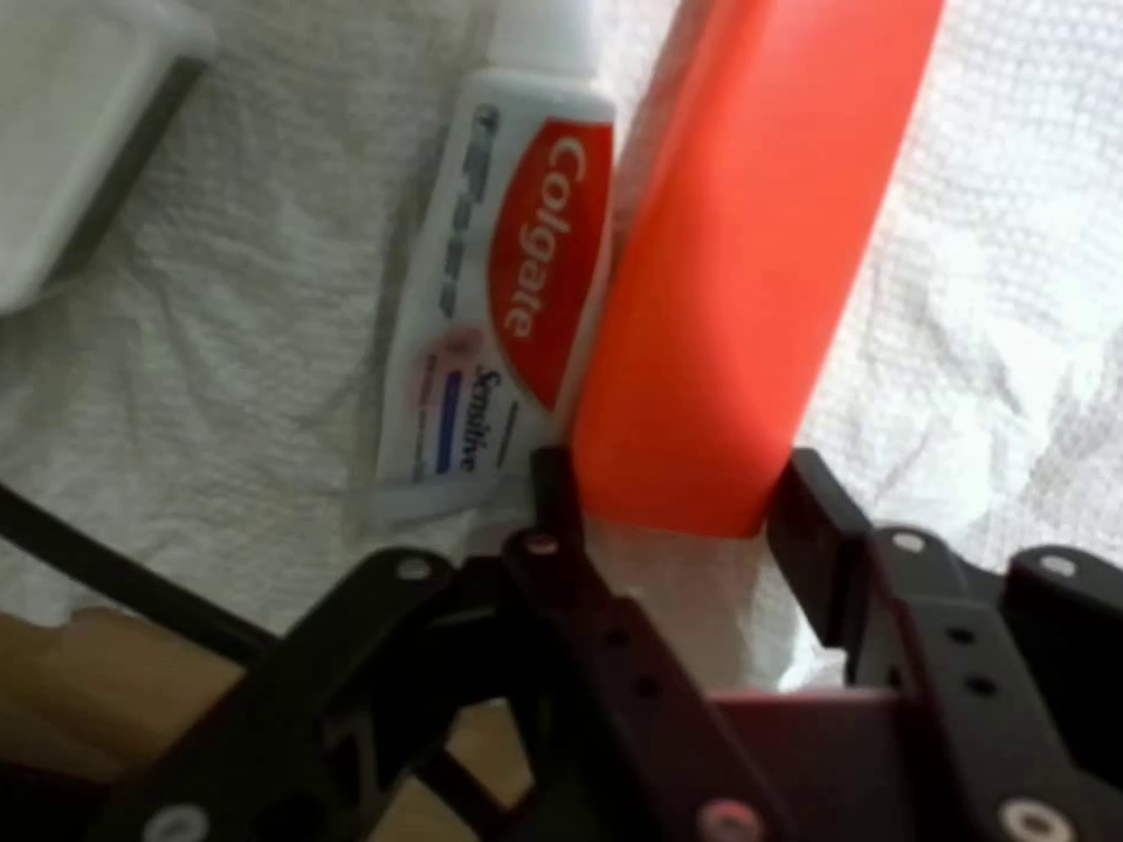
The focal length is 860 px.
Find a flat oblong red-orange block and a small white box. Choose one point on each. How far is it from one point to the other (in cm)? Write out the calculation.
Flat oblong red-orange block: pixel (753, 257), depth ≈ 14.3 cm
Small white box: pixel (16, 153), depth ≈ 12.7 cm
Offset across the image ≈ 11.4 cm
Depth offset = 14.3 − 12.7 = 1.6 cm
Total distance = √(offset across the image² + depth offset²) = √(11.4² + 1.6²) = 11.5 cm
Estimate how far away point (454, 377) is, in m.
0.16
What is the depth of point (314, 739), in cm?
8.7
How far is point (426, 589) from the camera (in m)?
0.11
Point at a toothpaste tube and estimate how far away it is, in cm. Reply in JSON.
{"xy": [501, 268], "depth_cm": 14.7}
